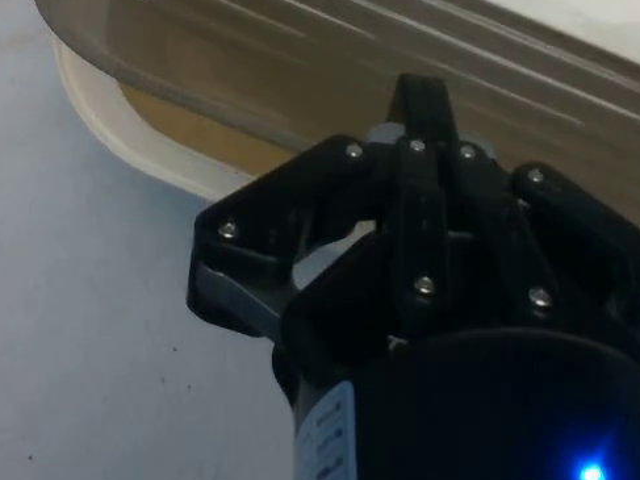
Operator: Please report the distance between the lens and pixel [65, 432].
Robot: 56.6cm
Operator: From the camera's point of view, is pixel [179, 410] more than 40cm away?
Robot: yes
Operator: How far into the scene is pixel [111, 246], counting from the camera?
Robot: 52.5cm
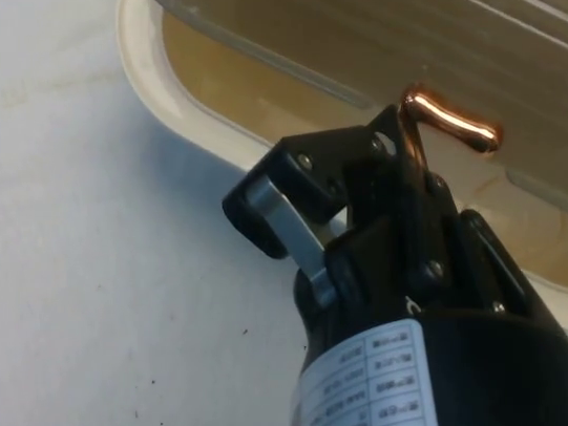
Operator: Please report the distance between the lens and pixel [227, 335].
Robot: 45.4cm
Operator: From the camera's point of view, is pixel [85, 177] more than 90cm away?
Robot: no
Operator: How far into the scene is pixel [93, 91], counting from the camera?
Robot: 47.3cm
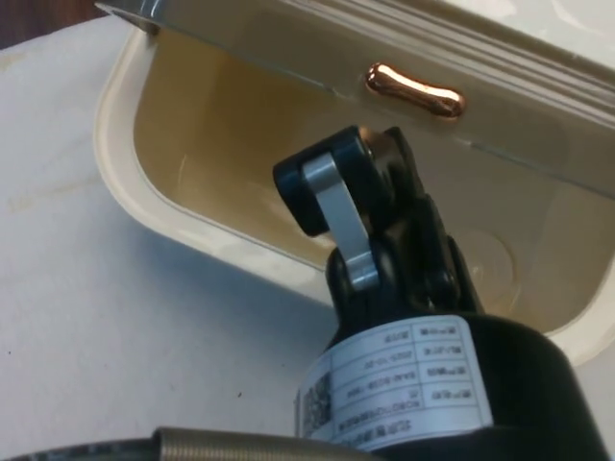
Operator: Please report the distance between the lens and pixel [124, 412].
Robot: 45.9cm
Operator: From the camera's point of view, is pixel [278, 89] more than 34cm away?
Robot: yes
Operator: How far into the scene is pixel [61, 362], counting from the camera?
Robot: 46.5cm
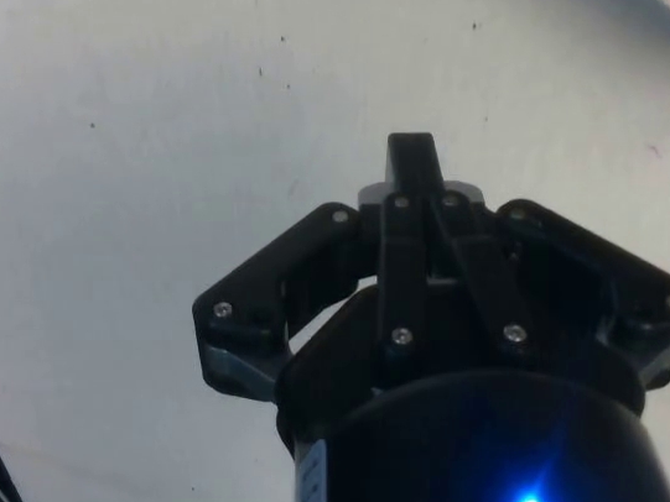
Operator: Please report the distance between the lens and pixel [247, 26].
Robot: 43.4cm
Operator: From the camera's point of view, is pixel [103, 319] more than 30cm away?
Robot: yes
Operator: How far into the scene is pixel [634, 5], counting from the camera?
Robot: 42.4cm
